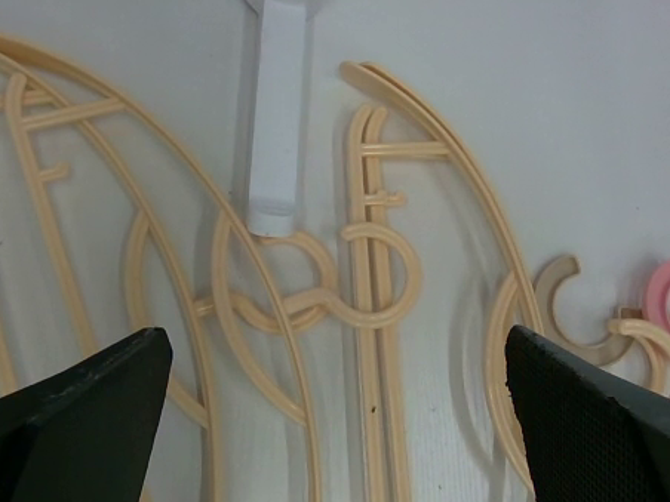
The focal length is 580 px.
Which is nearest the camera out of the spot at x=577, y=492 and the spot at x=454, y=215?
the spot at x=577, y=492
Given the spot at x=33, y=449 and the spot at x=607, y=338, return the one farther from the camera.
the spot at x=607, y=338
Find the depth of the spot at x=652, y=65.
45.5 centimeters
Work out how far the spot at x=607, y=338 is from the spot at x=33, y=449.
38.6 centimeters
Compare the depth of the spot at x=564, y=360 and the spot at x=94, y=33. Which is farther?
the spot at x=94, y=33
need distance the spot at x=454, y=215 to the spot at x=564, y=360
28.0 centimeters
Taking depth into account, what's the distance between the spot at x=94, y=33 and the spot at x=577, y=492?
37.7 centimeters
